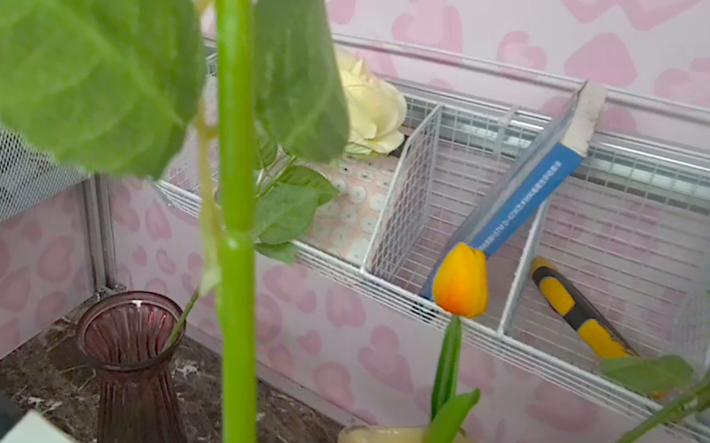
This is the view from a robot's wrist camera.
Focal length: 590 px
Q1. Are the camera and the spot at pixel (x=489, y=142) separated by more than 0.31 meters?
A1. Yes.

Q2. When you look at this picture and think about how far things are from the camera, which would you say is nearer, the spot at pixel (x=619, y=198) or the spot at pixel (x=394, y=112)?
A2. The spot at pixel (x=394, y=112).

Q3. does the orange tulip at (x=460, y=281) sit further than 0.2 meters away from the lens
A3. Yes.

Q4. Where along the depth axis is the spot at pixel (x=33, y=324), counting from the camera (metres)?
A4. 0.822 meters.

Q5. Say which is nearer to the lens: the spot at pixel (x=645, y=131) or the spot at pixel (x=447, y=439).
A5. The spot at pixel (x=447, y=439).

